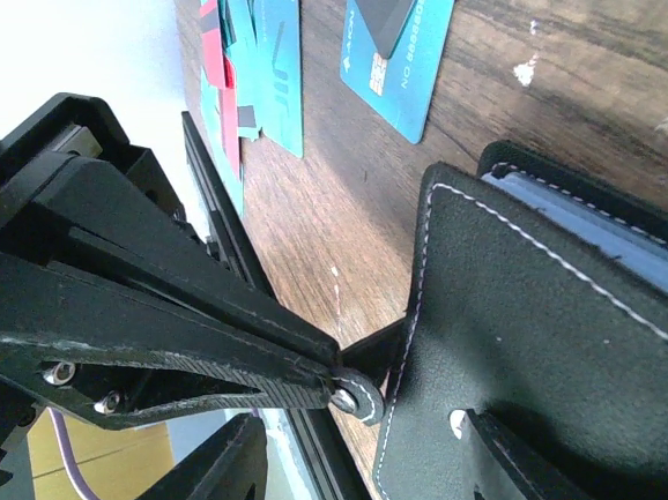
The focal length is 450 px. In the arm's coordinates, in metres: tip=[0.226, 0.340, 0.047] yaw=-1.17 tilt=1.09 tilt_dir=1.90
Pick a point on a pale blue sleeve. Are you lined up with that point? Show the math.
Pale blue sleeve: pixel (620, 247)
Spot straight below the gripper: (439, 413)
Offset right in the image ~ 0.030 m
Offset up in the image ~ 0.047 m
Image right, in the arm's axes = (cos(yaw), sin(yaw)) = (cos(-1.17), sin(-1.17)) = (0.390, -0.921)
Image up, in the arm's axes = (-sin(yaw), cos(yaw)) = (0.921, 0.390)
Move = offset right * image right + offset up * image up = 0.030 * (0.390, -0.921) + 0.047 * (0.921, 0.390) = (0.055, -0.009) m
Target = tip + move = (0.226, 0.340) + (0.055, -0.009) = (0.281, 0.331) m
Length of the move = sqrt(0.055**2 + (-0.009)**2) = 0.056 m
Lined up (within 0.02 m)? 0.056 >= 0.02, so no
